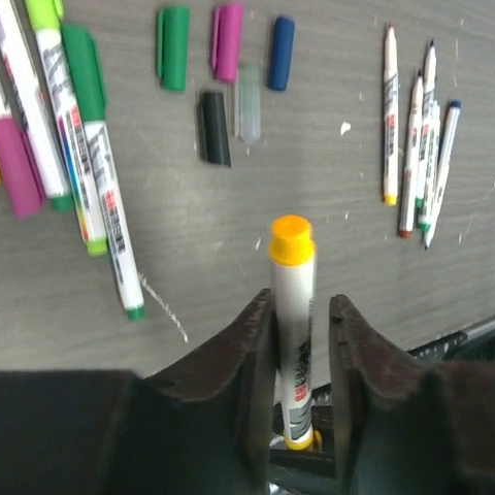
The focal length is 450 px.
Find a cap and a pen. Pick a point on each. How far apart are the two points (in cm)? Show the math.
Cap: at (292, 246), depth ≈ 11.2 cm
Pen: at (79, 45), depth ≈ 19.5 cm
Difference across the image ≈ 13.2 cm
Depth difference = 19.5 − 11.2 = 8.3 cm
Distance = √(difference across the image² + depth difference²) = √(13.2² + 8.3²) = 15.6 cm
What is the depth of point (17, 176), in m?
0.187
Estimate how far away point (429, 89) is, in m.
0.357
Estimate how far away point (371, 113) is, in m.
0.330
